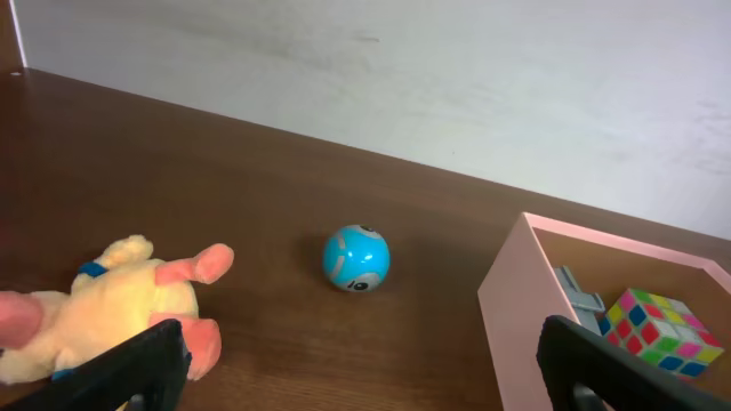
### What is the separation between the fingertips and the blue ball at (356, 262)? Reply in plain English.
215 millimeters.

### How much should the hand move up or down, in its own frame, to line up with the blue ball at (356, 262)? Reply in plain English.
Go 106 millimeters down.

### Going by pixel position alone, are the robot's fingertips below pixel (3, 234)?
Yes.

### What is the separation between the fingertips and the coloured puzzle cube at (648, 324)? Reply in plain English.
339 millimeters.

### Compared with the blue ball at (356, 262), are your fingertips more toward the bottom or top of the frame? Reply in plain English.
The fingertips are closer to the bottom edge than the blue ball at (356, 262).

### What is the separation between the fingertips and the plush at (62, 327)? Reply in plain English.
203 millimeters.

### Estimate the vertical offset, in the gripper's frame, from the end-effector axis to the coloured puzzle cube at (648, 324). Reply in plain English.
Shift 161 millimeters down.

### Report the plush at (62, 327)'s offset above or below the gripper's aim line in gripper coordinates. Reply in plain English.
Move 77 millimeters down.

